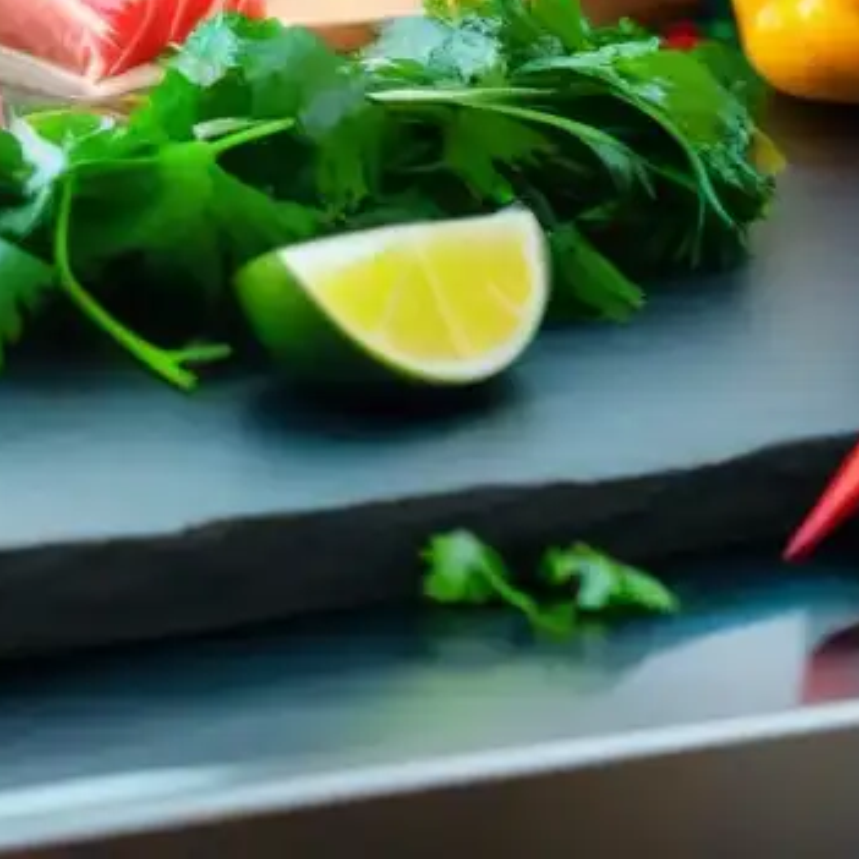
<question>What's your best estimate of how long the lime half at (x=402, y=302) is, in m?</question>
<answer>0.054m</answer>
